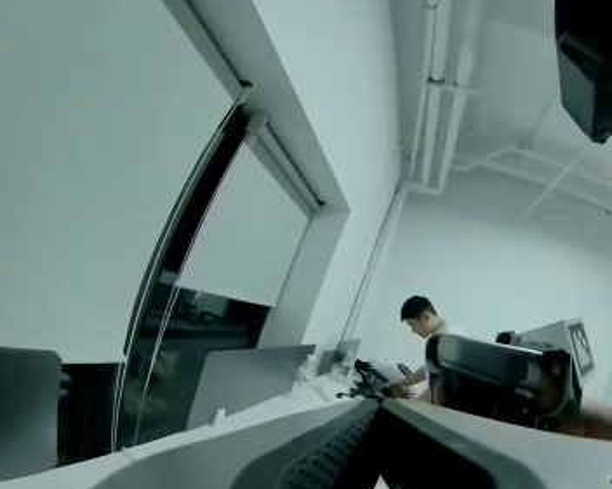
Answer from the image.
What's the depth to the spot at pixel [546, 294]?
It's about 1944 mm away.
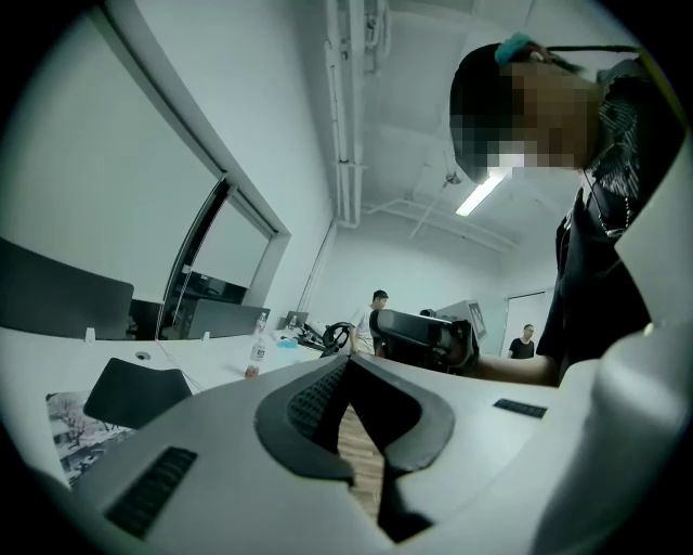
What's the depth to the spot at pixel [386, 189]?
It's about 2703 mm away.
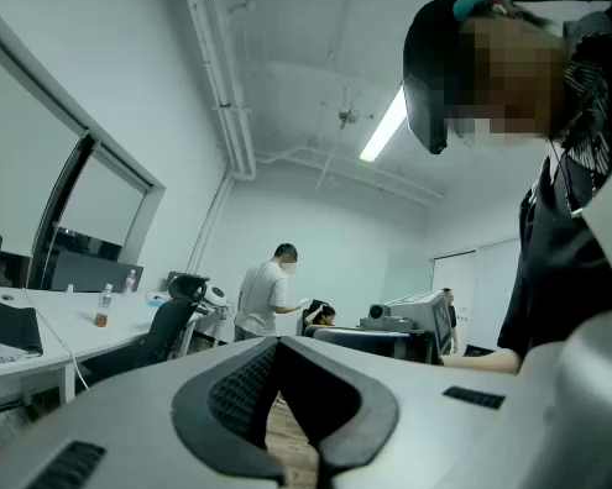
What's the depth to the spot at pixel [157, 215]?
It's about 1352 mm away.
